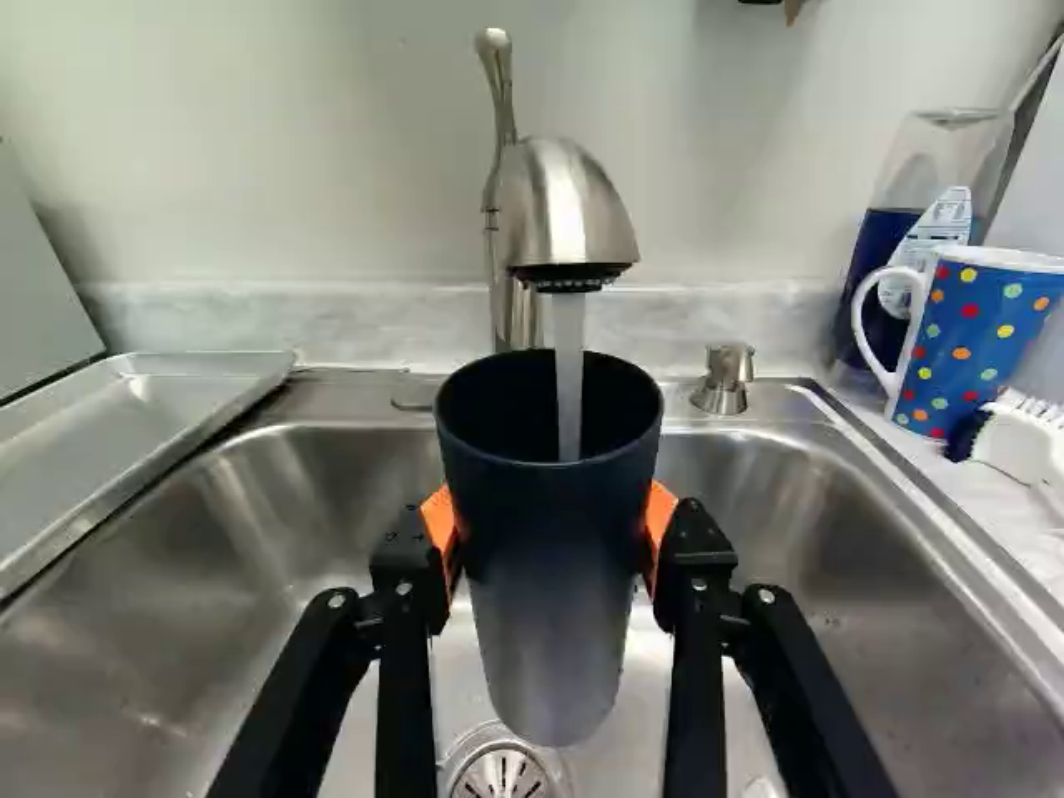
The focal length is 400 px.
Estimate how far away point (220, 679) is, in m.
0.34
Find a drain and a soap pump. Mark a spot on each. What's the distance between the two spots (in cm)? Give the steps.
Drain: pixel (501, 770), depth ~ 32.0 cm
Soap pump: pixel (727, 381), depth ~ 36.9 cm
Difference across the image ~ 38.0 cm
Depth difference = 36.9 - 32.0 = 4.9 cm
Total distance = sqrt(difference across the image**2 + depth difference**2) = sqrt(38.0**2 + 4.9**2) = 38.3 cm
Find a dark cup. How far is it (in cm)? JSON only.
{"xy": [549, 584], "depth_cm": 11.7}
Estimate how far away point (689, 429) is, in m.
0.36
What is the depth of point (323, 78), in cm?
35.7
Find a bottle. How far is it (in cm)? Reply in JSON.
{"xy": [916, 225], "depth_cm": 31.6}
